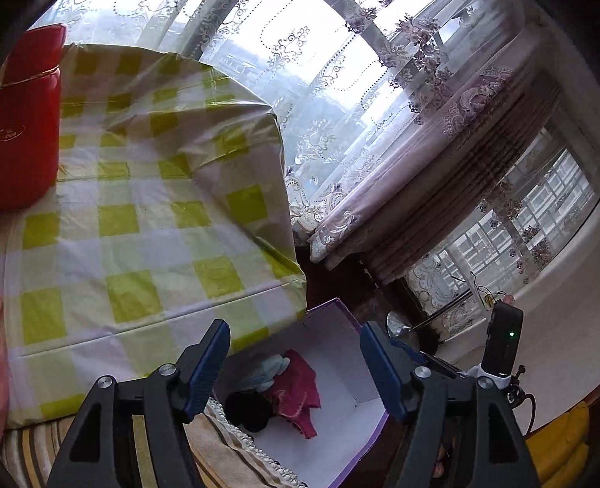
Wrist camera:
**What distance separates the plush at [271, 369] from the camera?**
Somewhere near 32.1 cm.

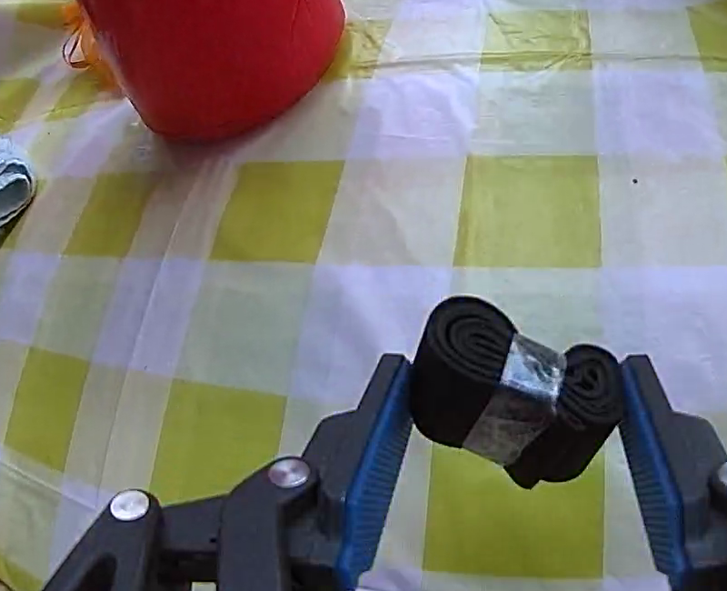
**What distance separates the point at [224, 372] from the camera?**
Somewhere near 22.0 cm.

